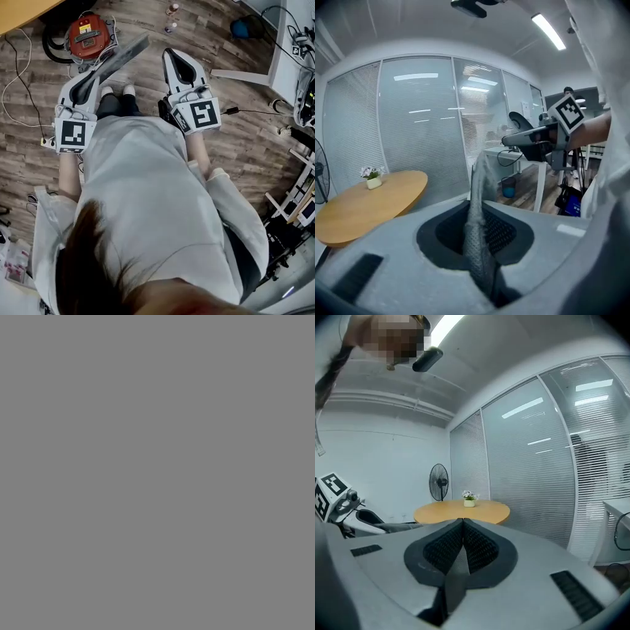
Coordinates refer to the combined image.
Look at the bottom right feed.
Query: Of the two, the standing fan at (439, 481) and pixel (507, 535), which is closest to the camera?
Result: Pixel (507, 535)
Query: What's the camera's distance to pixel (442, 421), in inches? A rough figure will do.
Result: 95 inches
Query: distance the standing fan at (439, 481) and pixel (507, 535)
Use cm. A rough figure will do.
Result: 192 centimeters
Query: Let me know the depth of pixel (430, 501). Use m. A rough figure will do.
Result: 1.99 meters
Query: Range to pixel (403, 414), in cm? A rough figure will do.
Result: 169 centimeters
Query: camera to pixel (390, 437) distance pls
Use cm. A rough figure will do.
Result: 150 centimeters
